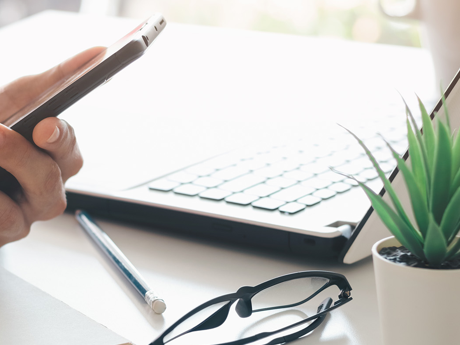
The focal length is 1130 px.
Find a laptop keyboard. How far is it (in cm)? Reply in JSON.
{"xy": [286, 174], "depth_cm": 66.5}
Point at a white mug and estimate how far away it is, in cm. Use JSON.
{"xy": [451, 6], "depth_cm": 81.3}
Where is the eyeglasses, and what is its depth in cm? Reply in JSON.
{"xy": [259, 329], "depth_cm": 53.1}
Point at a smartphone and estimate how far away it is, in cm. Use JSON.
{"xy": [42, 111], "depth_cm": 56.2}
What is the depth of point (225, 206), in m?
0.63
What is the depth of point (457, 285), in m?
0.47
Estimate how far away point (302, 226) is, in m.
0.59
